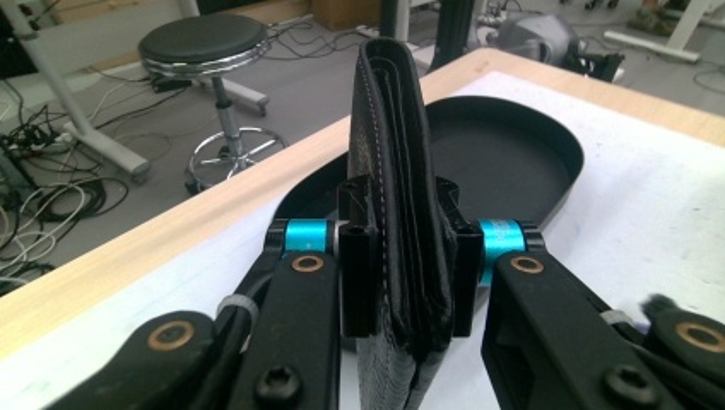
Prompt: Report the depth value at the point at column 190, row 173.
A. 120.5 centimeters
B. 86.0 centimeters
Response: A

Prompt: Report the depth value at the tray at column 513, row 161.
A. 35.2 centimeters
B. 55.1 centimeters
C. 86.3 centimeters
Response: A

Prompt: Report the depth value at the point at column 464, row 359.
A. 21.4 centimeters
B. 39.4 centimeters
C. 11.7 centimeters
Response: A

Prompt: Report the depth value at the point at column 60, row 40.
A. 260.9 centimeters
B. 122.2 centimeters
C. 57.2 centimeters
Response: B

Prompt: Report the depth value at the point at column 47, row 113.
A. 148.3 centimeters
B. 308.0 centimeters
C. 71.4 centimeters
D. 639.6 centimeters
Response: A

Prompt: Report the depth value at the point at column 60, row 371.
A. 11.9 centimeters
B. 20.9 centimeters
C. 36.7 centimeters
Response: B

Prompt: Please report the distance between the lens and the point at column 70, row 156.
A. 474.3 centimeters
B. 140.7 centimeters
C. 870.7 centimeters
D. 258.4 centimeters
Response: B

